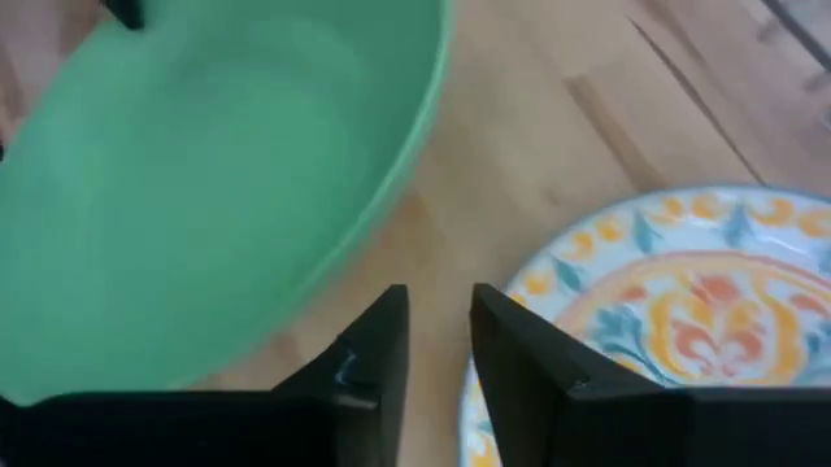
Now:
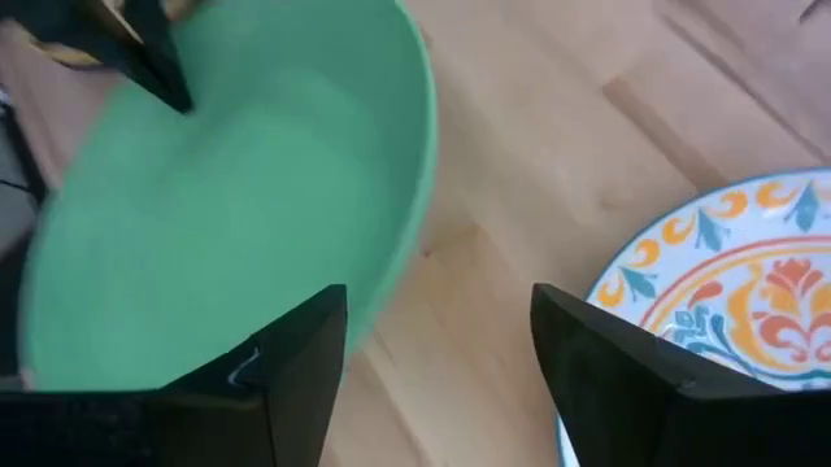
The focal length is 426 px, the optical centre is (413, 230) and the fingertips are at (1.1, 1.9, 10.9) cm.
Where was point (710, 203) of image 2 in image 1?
[649, 204]
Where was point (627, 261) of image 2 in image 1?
[560, 250]
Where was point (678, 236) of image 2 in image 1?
[612, 233]
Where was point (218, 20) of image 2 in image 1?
out of view
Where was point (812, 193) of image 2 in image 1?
[743, 211]
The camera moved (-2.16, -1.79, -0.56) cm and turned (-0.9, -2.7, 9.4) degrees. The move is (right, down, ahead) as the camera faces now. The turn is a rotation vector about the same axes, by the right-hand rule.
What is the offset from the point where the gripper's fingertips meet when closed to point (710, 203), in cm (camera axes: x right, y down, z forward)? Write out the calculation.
In image 1: (649, 204)
Lens distortion: small
Without the rotation = (649, 204) rotated by (0.9, 2.7, -9.4) degrees = (668, 155)
Parallax in y = 155 − 203 = -48 px
Pixels from centre = 155 − 230 = -75 px
Depth = (focal length × move down − pixels from centre × move ahead) / parallax = (426 × (-1.79) − (-75) × (-0.56)) / (-48) = (-762.54 − 42) / (-48) = -804.54 / (-48) = 16.8 cm
Right of the camera ≈ 11.9 cm
Down from the camera ≈ -1.1 cm
From the fingertips = (right, down, depth) − fingertips = (11.9, -1.1, 16.8) − (1.1, 1.9, 10.9) = (10.8, -3.0, 5.9) cm
If I closed now, would that point be between the fingertips? no
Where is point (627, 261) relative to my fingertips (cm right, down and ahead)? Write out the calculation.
In image 1: (560, 250)
Lens distortion: small
Without the rotation = (560, 250) rotated by (0.9, 2.7, -9.4) degrees = (584, 217)
Parallax in y = 217 − 261 = -44 px
Pixels from centre = 217 − 230 = -13 px
Depth = (focal length × move down − pixels from centre × move ahead) / parallax = (426 × (-1.79) − (-13) × (-0.56)) / (-44) = (-762.54 − 7.28) / (-44) = -769.82 / (-44) = 17.5 cm
Right of the camera = (x − centre x) × depth / focal length = (627 − 413) × 17.5 / 426 = 8.8 cm
Down from the camera = (y − centre y) × depth / focal length = (261 − 230) × 17.5 / 426 = 1.3 cm
From the fingertips = (right, down, depth) − fingertips = (8.8, 1.3, 17.5) − (1.1, 1.9, 10.9) = (7.7, -0.6, 6.6) cm
If I closed now, would that point be between the fingertips? no
